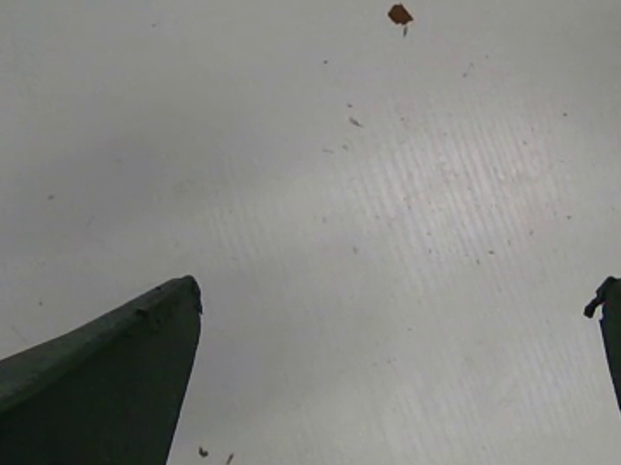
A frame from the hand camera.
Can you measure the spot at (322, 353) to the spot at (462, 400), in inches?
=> 3.0
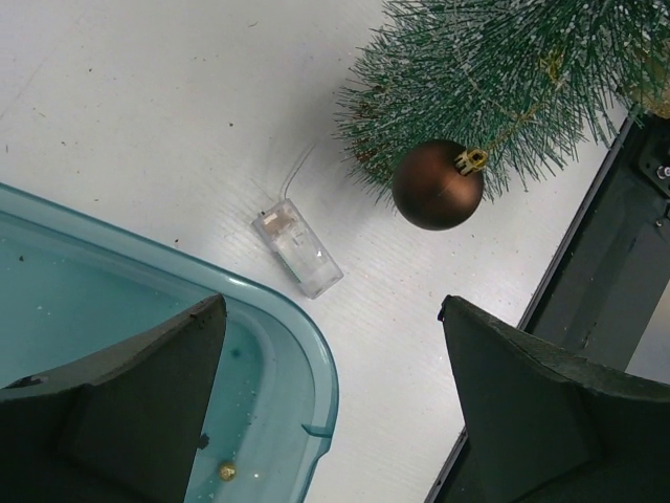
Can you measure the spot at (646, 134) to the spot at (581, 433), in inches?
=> 19.7
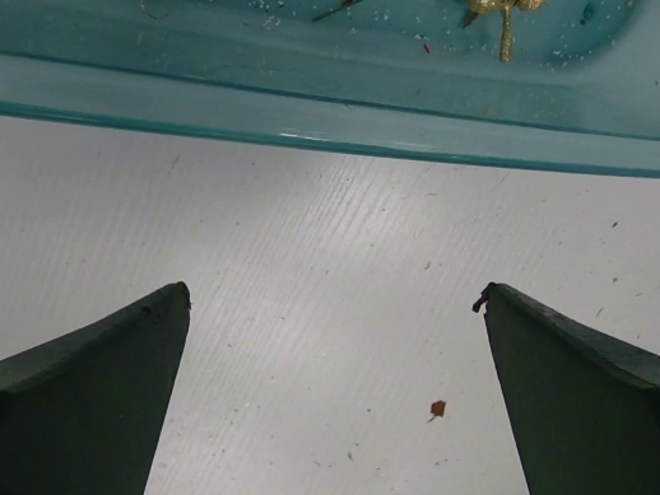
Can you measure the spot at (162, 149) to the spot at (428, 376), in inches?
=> 7.4
